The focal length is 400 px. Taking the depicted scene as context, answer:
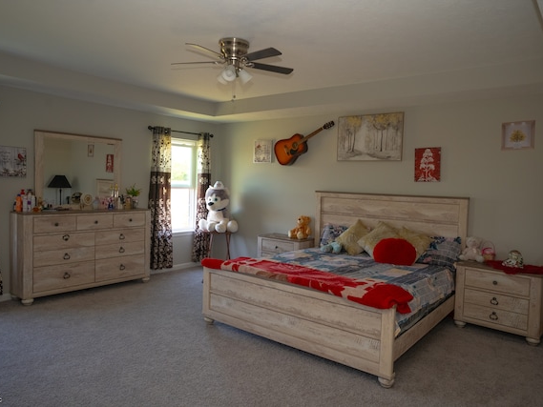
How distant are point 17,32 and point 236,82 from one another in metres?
2.07

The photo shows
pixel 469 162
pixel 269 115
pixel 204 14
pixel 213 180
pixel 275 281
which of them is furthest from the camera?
pixel 213 180

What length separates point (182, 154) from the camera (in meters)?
6.05

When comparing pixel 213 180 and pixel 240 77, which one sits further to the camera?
pixel 213 180

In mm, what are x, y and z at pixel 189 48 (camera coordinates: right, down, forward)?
(-670, -1270, 3298)

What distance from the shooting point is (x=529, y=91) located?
11.8 feet

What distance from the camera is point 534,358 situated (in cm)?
315

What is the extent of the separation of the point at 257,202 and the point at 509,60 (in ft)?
11.7

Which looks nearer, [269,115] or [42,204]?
[42,204]

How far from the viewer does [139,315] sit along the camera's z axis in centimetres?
396

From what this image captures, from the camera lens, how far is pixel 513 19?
251 cm

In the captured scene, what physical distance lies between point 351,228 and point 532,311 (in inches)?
74.0

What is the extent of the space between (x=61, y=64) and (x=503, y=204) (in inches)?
178

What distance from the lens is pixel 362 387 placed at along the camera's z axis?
105 inches

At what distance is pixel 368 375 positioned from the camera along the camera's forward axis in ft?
9.32

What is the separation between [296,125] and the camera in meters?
5.39

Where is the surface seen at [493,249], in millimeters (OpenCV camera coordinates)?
(2167, 447, 3891)

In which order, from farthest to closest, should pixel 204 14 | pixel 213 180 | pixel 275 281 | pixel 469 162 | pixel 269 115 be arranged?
pixel 213 180, pixel 269 115, pixel 469 162, pixel 275 281, pixel 204 14

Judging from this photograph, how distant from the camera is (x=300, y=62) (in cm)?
359

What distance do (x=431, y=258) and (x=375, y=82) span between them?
1.89 m

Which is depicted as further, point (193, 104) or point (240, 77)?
point (193, 104)

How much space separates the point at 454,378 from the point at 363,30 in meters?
2.52

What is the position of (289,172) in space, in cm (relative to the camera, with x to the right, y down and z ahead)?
(25, -42, 552)
